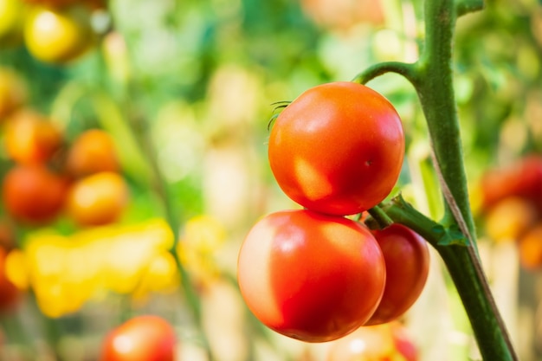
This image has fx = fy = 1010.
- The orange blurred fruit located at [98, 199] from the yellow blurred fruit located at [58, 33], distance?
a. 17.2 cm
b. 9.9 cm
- a. 17.2 cm
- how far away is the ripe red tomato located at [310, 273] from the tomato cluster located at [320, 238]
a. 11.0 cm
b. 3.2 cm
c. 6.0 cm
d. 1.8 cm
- d. 1.8 cm
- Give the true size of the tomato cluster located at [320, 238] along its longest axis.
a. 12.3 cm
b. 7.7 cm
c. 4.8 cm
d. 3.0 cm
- a. 12.3 cm
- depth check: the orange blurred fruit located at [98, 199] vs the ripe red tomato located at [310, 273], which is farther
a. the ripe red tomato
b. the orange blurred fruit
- b. the orange blurred fruit
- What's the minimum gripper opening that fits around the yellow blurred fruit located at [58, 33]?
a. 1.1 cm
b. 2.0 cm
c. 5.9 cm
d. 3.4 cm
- c. 5.9 cm
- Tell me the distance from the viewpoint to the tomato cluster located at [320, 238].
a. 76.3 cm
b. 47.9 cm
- b. 47.9 cm
